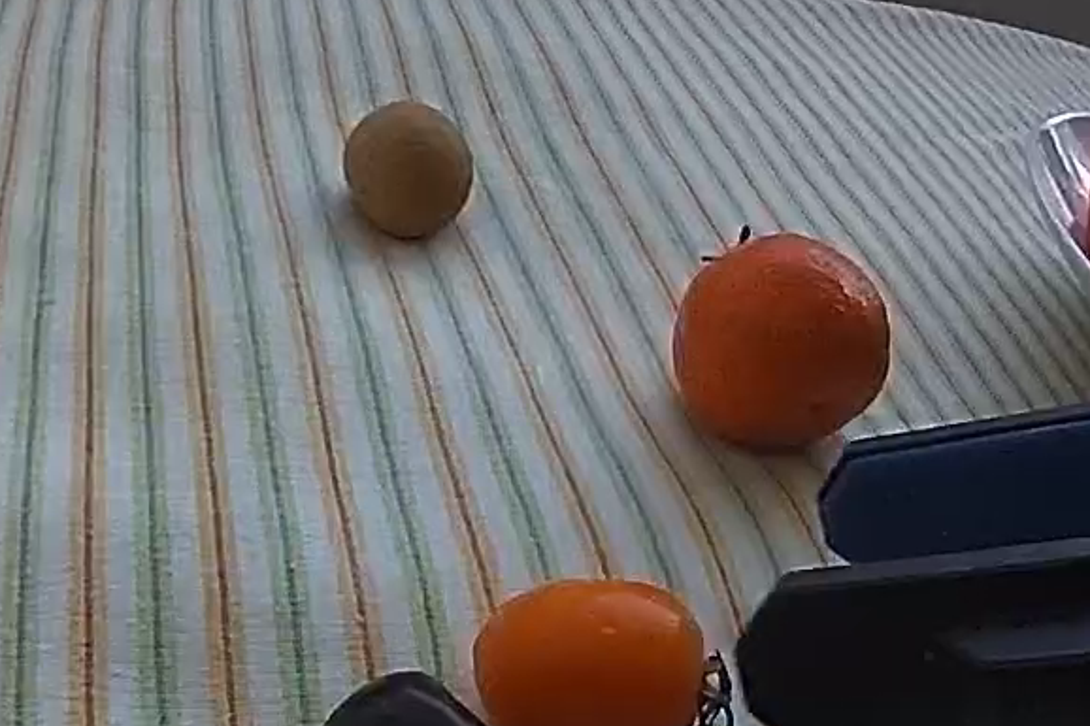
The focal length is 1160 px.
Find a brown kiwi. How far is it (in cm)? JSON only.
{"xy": [406, 170], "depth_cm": 21.0}
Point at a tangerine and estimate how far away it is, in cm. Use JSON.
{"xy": [779, 340], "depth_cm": 17.3}
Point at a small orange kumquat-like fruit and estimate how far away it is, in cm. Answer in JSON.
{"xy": [591, 670], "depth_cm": 13.2}
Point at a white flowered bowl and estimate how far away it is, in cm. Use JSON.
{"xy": [1062, 193], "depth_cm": 21.6}
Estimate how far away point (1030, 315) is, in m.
0.23
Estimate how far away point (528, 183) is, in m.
0.24
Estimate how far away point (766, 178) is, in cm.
25.4
